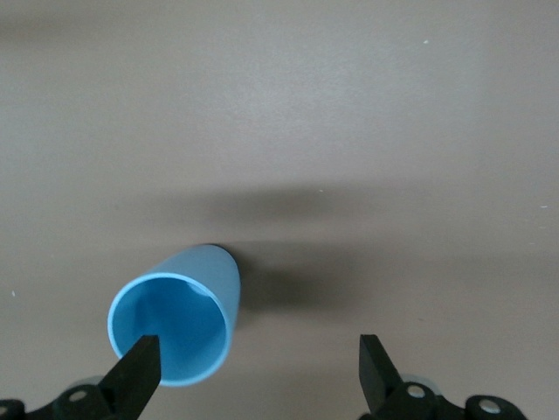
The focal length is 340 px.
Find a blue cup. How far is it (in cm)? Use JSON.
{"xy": [183, 302], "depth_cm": 30.1}
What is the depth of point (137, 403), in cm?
12.8
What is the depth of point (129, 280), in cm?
32.6
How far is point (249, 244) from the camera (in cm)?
31.2
